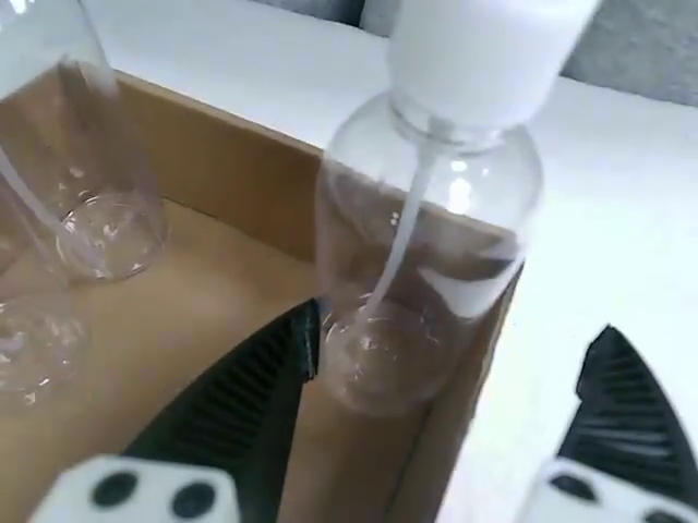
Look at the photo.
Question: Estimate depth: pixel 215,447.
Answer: 87 mm

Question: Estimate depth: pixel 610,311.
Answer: 217 mm

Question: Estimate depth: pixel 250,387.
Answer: 104 mm

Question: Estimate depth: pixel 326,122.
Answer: 275 mm

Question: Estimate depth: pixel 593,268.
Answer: 230 mm

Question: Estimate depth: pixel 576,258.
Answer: 232 mm

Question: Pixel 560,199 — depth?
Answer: 255 mm

